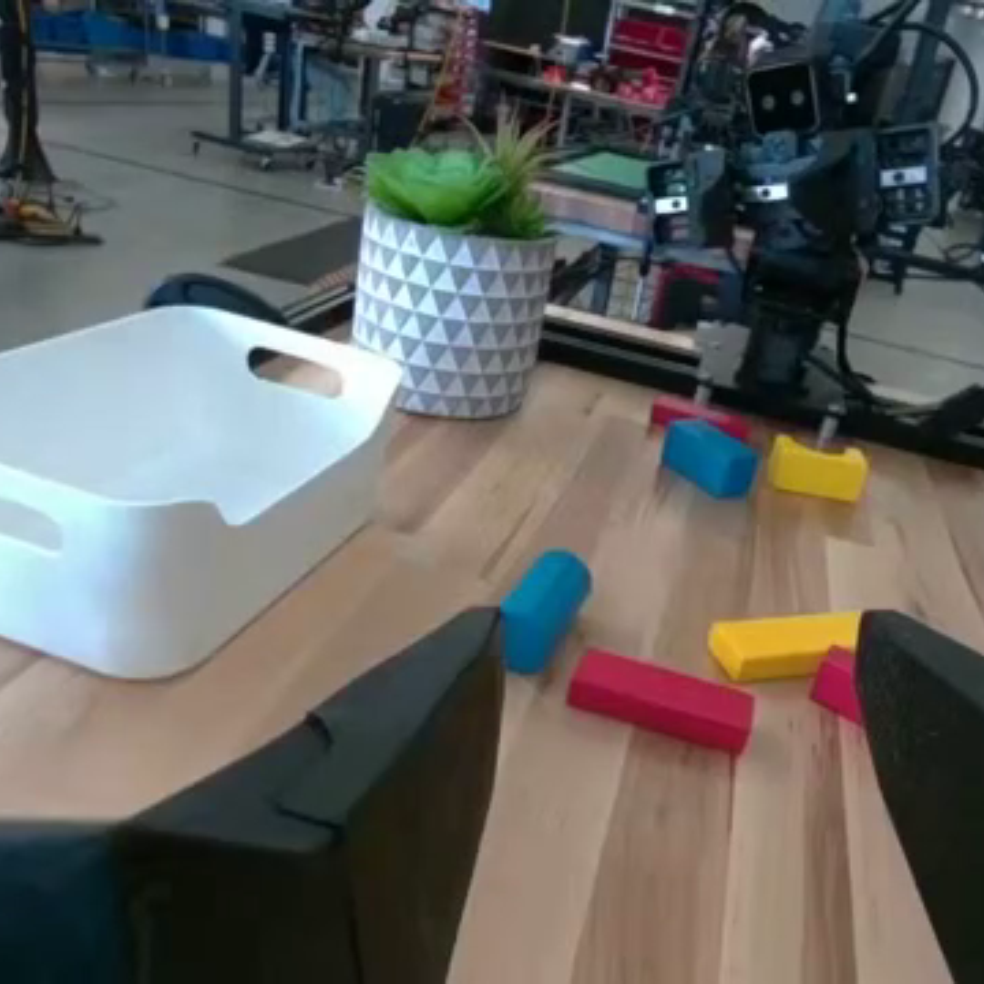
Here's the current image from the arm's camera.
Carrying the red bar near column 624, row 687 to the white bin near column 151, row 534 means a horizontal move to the left in the frame.
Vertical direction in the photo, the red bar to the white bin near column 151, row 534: up.
